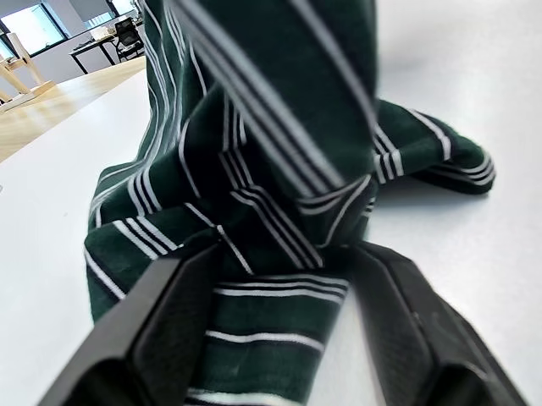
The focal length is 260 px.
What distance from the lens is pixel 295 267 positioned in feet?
0.316

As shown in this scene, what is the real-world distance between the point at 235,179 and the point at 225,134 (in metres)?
0.018

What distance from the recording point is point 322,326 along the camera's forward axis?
0.081 m

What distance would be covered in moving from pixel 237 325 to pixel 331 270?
3.7cm

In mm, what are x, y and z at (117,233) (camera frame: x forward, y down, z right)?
(104, 5, -65)

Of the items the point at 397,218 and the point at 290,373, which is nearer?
the point at 290,373

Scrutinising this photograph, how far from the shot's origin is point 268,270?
0.097 metres

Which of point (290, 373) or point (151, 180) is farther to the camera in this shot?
point (151, 180)

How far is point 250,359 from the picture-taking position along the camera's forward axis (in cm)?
8.1

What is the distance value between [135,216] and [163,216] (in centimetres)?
1.4

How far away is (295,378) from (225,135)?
88 millimetres

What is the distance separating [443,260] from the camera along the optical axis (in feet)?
0.301

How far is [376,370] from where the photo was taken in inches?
2.93

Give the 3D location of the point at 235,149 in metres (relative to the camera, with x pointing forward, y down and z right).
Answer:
(0.102, -0.029, -0.016)

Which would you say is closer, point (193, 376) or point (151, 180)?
point (193, 376)

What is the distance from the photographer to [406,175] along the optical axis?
0.392ft

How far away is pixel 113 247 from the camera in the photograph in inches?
3.93

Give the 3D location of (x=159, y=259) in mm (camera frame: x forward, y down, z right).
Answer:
(75, 11, -34)

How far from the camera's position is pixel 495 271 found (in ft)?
0.279

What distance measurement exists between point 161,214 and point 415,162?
106 mm
